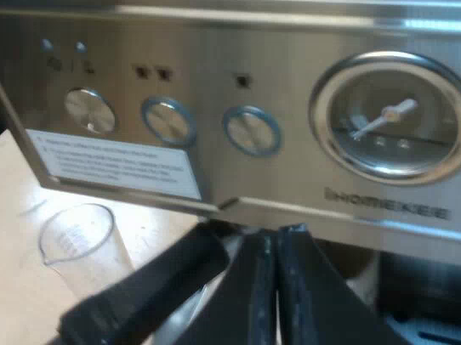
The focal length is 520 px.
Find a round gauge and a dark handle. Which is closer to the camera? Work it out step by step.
Round gauge: at (392, 120), depth ~ 15.5 cm
Dark handle: at (145, 290), depth ~ 21.9 cm
Depths: 15.5 < 21.9
Closer: round gauge
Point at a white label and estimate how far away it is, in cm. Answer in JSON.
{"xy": [116, 162], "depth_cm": 20.5}
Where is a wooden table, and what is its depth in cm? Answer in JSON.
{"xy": [18, 192], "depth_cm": 56.9}
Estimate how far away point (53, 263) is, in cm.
35.5
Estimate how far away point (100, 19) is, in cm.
16.3
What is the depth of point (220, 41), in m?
0.155
